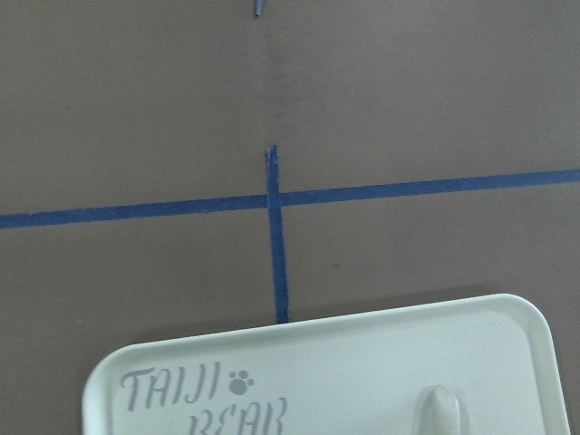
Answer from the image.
depth of the spot at x=331, y=208 = 31 cm
lens-to-spot at x=474, y=183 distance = 32 cm
viewer distance to the spot at x=469, y=386 = 29 cm
camera-to-spot at x=411, y=185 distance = 31 cm
3D distance between the spot at x=411, y=185 and the spot at x=469, y=386 = 15 cm
the spot at x=28, y=78 → the spot at x=331, y=208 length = 24 cm
the spot at x=246, y=50 depth (from camera) = 32 cm
the spot at x=256, y=293 camera depth = 29 cm
